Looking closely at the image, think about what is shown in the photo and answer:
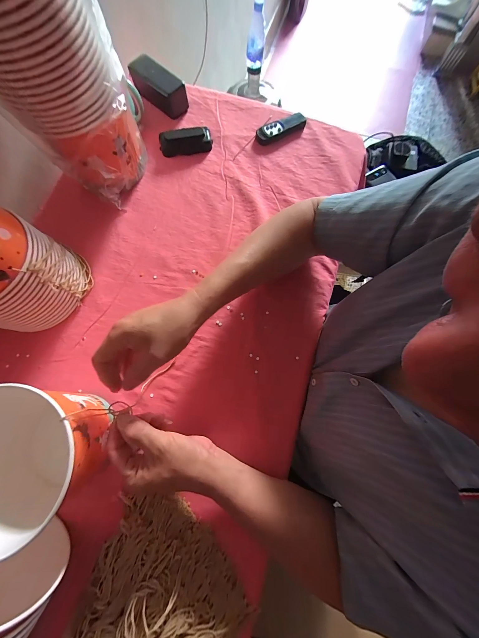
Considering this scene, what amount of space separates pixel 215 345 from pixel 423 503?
0.308 meters

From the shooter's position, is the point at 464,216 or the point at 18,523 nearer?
the point at 464,216

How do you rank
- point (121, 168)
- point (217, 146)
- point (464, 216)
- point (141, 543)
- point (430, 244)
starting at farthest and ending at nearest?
point (217, 146)
point (121, 168)
point (141, 543)
point (430, 244)
point (464, 216)

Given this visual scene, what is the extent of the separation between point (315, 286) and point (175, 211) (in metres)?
0.312

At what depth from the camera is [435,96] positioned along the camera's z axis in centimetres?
177.1

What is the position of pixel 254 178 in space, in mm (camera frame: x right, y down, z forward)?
(32, -295, 488)

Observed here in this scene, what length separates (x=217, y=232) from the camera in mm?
455

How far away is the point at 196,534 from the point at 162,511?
0.186 feet

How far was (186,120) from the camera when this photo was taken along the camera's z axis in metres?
0.524

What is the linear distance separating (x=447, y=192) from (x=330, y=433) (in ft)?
0.979

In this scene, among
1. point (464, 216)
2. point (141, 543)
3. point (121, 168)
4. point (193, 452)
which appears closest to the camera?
point (464, 216)

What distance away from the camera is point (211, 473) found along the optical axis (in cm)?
27.6

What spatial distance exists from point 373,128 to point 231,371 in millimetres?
2323

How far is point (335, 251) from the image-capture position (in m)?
0.339

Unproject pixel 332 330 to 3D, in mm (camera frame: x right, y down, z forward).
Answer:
(142, 17, 357)

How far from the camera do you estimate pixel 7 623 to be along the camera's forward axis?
219 mm

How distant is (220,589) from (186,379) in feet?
0.924

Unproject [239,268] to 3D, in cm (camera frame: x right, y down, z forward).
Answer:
(0.0, -6.7, 31.3)

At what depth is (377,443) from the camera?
0.249 meters

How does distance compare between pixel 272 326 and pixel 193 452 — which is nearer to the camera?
pixel 193 452

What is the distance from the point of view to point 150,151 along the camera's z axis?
1.598 ft

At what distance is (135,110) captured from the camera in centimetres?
48.2

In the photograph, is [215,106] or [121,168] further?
[215,106]
